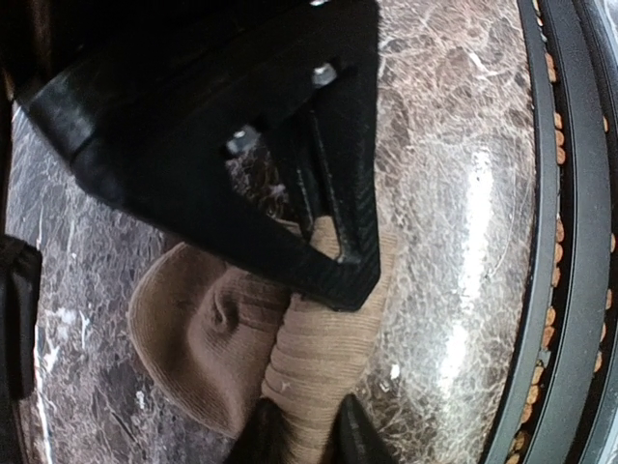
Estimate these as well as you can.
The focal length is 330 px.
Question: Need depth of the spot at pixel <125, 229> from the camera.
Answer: around 13.8cm

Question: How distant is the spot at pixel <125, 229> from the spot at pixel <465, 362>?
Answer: around 15.0cm

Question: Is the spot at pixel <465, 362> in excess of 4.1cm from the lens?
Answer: yes

